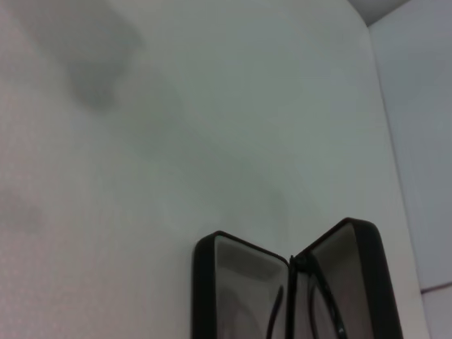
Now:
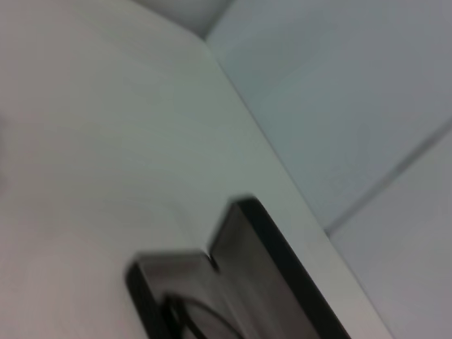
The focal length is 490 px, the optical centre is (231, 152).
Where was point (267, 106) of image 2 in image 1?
[410, 123]
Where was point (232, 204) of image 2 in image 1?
[345, 221]
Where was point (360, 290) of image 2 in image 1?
out of view
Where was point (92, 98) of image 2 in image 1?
[234, 42]
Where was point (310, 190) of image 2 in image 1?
[422, 235]
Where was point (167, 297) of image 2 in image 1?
[230, 288]
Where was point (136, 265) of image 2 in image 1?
[211, 238]
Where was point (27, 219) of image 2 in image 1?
[121, 140]
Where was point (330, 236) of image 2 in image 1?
[423, 295]
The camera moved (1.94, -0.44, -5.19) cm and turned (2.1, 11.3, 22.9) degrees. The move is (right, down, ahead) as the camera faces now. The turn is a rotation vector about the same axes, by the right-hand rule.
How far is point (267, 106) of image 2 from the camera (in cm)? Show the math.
In image 1: (410, 123)
Lens distortion: small
Without the rotation = (410, 123) rotated by (-2.1, -11.3, -22.9) degrees = (288, 96)
Shift in x = 288 - 267 = 21 px
Pixels from centre = 288 - 231 = 57 px
Depth = (focal length * move right - pixels from centre * move ahead) / shift = (490 * 1.94 - 57 * (-5.19)) / 21 = (950.6 - (-295.83)) / 21 = 1246.43 / 21 = 59.4 cm
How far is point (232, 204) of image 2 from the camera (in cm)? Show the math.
In image 1: (345, 221)
Lens distortion: small
Without the rotation = (345, 221) rotated by (-2.1, -11.3, -22.9) degrees = (270, 207)
Shift in x = 270 - 232 = 38 px
Pixels from centre = 270 - 231 = 39 px
Depth = (focal length * move right - pixels from centre * move ahead) / shift = (490 * 1.94 - 39 * (-5.19)) / 38 = (950.6 - (-202.41)) / 38 = 1153.01 / 38 = 30.3 cm
